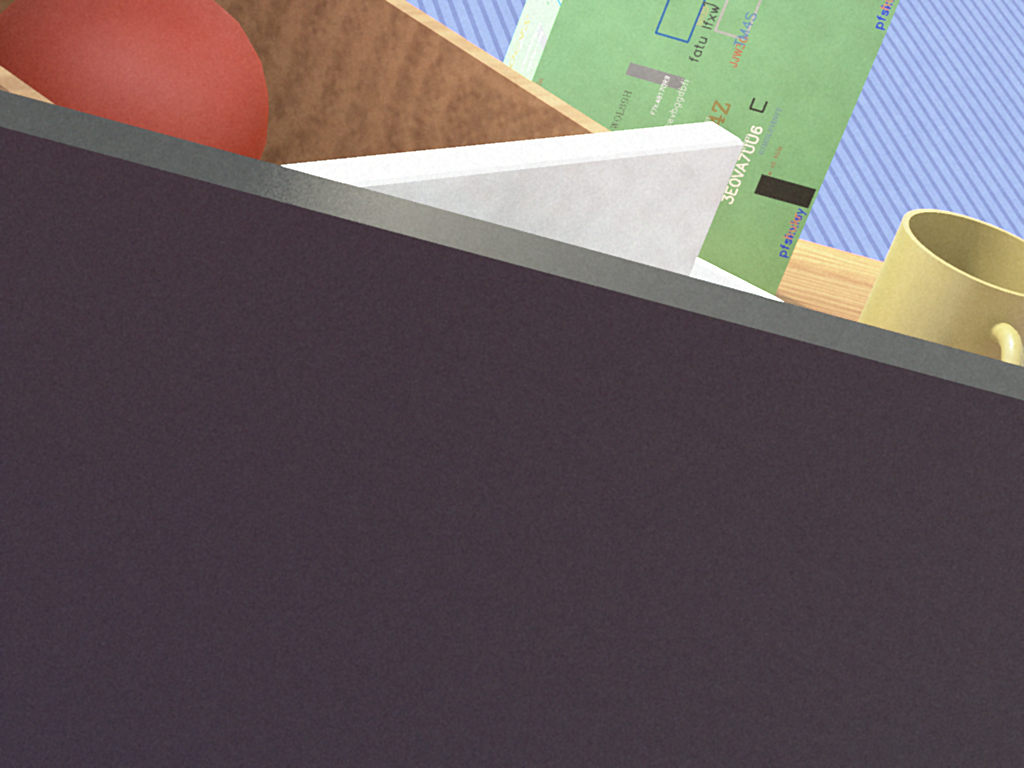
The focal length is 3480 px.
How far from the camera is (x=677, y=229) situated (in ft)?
3.020

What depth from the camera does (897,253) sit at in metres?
1.640

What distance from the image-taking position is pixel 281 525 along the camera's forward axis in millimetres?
769

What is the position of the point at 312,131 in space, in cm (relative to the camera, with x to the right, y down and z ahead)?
(-5.7, -7.3, 100.1)

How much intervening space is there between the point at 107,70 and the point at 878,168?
13.865ft

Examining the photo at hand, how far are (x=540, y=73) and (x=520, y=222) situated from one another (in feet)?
2.740

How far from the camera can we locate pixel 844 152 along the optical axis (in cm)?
508.3

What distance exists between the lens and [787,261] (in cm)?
175.5

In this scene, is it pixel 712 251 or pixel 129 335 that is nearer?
pixel 129 335

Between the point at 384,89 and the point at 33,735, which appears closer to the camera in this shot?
the point at 33,735

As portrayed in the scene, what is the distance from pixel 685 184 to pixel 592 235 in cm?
3.6

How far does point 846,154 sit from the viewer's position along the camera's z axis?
199.93 inches

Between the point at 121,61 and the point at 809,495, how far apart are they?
0.761 ft

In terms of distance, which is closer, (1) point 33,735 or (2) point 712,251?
(1) point 33,735

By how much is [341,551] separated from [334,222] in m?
0.080

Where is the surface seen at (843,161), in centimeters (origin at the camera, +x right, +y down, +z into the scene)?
(48.0, -32.2, 504.4)

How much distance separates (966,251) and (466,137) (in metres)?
0.763

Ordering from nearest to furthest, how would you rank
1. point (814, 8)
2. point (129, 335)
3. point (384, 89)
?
point (129, 335), point (384, 89), point (814, 8)

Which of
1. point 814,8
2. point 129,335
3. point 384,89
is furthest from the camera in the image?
point 814,8

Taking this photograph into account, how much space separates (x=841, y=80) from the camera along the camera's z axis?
171.3cm

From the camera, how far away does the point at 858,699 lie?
81.3 cm

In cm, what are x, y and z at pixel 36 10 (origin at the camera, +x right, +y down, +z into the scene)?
(-12.5, -9.8, 91.5)

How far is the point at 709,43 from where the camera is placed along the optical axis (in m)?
1.694
